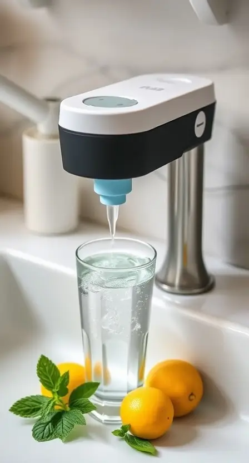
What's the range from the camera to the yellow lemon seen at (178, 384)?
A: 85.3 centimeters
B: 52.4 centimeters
A
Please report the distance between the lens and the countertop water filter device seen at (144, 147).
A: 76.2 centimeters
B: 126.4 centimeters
A
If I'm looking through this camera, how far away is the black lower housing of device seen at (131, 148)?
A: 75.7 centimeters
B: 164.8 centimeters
A
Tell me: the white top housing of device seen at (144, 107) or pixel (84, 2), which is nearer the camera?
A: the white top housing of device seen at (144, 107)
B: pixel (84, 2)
A
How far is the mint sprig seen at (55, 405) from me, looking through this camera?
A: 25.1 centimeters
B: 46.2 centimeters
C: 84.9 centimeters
C
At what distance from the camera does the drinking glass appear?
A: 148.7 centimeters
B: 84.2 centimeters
B
